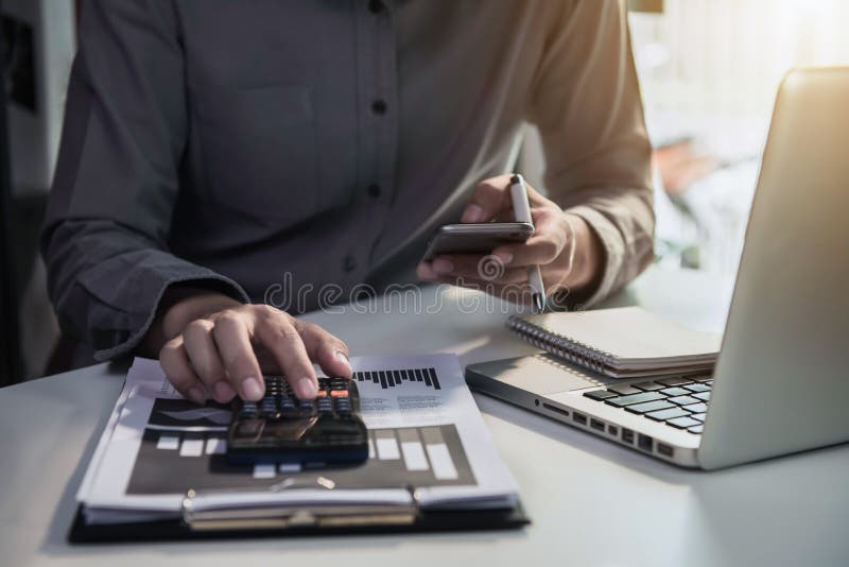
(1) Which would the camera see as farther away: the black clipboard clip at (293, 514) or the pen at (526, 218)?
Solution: The pen
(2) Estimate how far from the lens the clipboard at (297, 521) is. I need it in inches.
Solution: 28.6 inches
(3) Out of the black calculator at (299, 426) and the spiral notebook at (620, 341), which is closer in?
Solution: The black calculator
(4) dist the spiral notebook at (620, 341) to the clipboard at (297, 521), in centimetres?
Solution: 32.9 centimetres
